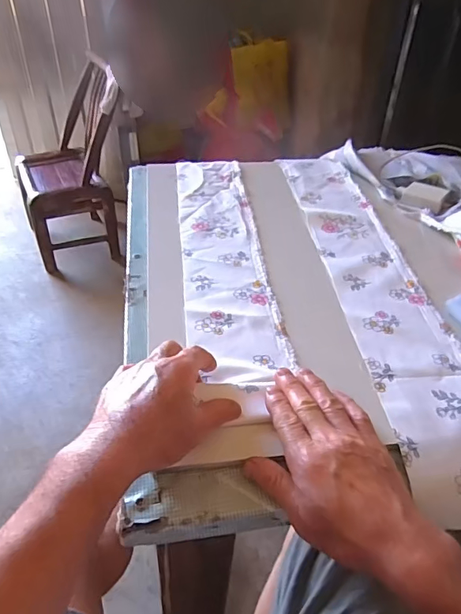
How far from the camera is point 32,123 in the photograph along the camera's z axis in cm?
192.3

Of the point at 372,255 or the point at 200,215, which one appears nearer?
the point at 372,255

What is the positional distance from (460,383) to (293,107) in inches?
77.05

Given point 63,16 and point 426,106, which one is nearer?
point 63,16

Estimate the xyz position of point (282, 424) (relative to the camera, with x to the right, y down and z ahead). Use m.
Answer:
(0.043, 0.097, 0.380)

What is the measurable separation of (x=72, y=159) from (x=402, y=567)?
5.772 feet

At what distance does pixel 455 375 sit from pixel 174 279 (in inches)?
12.82

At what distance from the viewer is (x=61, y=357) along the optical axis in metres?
1.349

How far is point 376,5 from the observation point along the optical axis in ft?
5.445

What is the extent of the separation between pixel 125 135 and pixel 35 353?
1.021m

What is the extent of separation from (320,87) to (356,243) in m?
1.554

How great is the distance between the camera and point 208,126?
2088mm

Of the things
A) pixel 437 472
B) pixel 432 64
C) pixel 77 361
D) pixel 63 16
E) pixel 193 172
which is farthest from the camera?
pixel 432 64

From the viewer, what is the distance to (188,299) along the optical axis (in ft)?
1.743

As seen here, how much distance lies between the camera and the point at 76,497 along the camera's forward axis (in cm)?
27.0

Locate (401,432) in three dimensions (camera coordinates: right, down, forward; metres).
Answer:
(0.150, 0.110, 0.403)

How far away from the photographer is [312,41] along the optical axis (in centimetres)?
189.3

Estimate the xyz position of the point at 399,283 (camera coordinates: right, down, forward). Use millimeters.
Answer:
(212, -29, 574)

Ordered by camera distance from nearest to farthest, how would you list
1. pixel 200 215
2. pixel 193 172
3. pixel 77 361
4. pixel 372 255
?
pixel 372 255
pixel 200 215
pixel 193 172
pixel 77 361

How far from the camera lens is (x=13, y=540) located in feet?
0.829

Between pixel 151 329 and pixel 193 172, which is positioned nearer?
pixel 151 329

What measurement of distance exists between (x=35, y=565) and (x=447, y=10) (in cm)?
226.8

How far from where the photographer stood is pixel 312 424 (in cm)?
37.5
